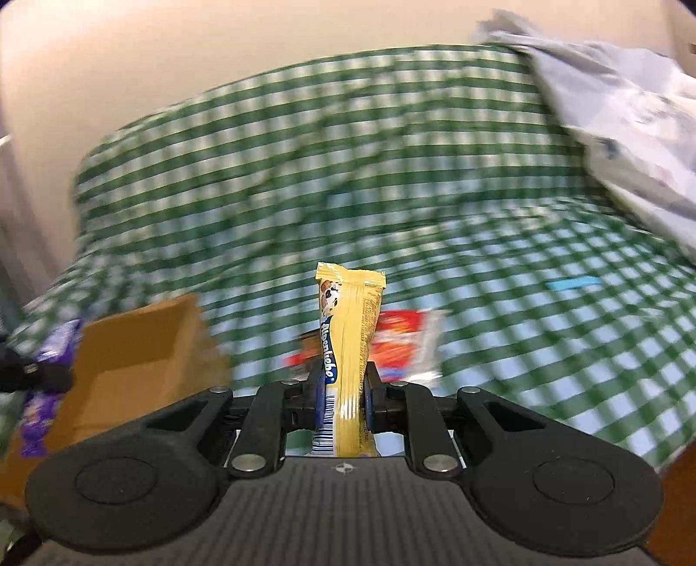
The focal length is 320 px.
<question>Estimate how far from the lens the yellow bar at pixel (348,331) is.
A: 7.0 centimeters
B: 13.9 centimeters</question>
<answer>B</answer>
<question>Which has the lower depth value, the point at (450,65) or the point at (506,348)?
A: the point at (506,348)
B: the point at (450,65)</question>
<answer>A</answer>
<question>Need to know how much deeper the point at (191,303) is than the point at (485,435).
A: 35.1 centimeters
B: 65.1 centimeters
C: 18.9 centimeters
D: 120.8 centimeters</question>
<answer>A</answer>
